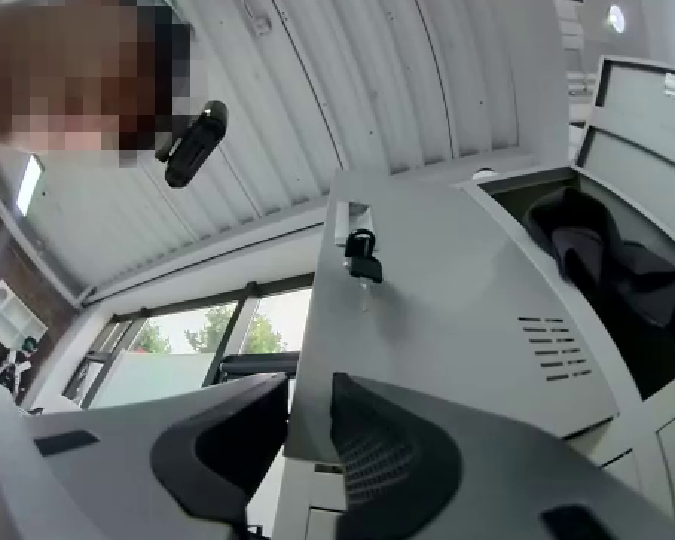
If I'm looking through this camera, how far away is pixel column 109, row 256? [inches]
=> 79.3 inches.
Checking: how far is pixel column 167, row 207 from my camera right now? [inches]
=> 63.9 inches.
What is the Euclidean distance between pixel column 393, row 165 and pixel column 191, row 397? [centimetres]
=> 161.3 centimetres.
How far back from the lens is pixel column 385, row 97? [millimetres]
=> 1144 millimetres.
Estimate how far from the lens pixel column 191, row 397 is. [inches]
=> 2.6 inches.
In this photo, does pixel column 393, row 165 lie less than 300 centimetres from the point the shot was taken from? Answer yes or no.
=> Yes.
